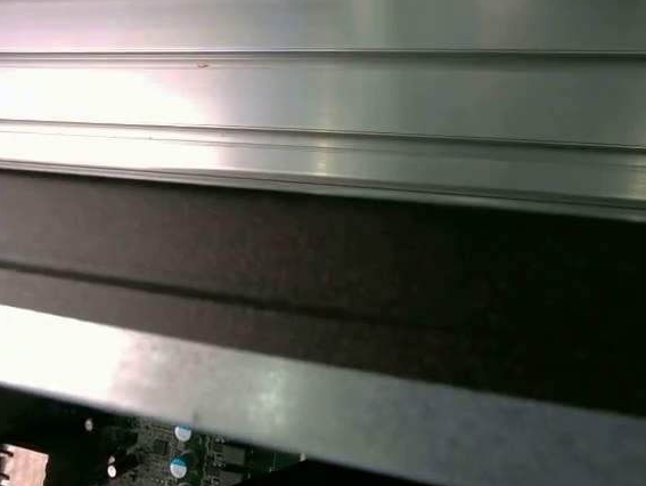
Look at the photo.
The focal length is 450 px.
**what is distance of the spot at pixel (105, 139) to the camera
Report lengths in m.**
Maybe 0.243 metres.

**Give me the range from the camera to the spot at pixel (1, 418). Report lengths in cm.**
About 18.1 centimetres from the camera.

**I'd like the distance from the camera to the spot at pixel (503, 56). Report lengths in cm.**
It's 19.5 centimetres away.

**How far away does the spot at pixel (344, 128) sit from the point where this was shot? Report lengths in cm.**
21.2 centimetres.

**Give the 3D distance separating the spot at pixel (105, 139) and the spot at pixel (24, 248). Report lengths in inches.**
That's roughly 9.1 inches.

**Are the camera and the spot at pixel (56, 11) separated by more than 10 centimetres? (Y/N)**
Y.

